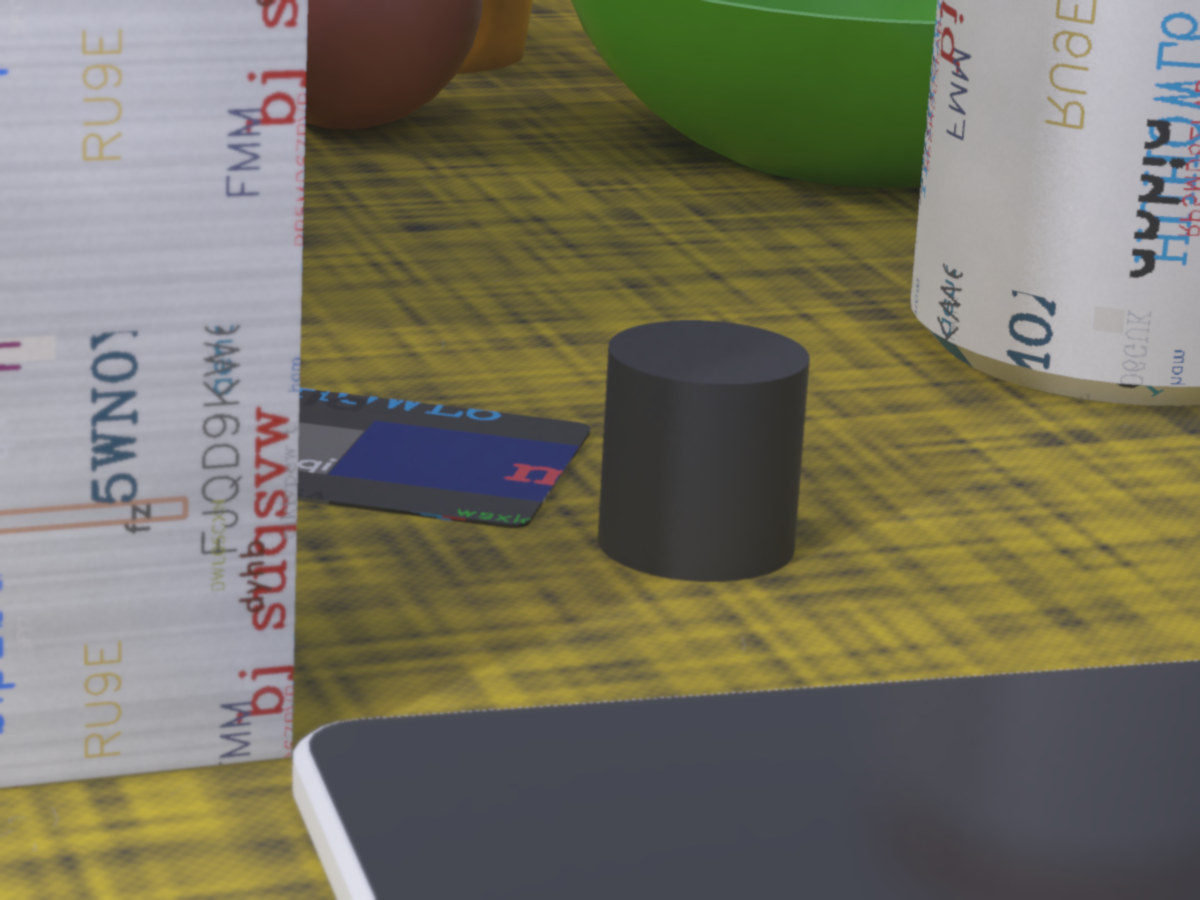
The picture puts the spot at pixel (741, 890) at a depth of 40.2cm.
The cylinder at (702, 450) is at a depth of 51.2cm.
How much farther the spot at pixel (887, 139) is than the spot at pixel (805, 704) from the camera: 26.6cm.
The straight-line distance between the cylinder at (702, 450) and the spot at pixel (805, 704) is 6.7cm.
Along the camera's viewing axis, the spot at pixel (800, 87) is 71.3cm out.
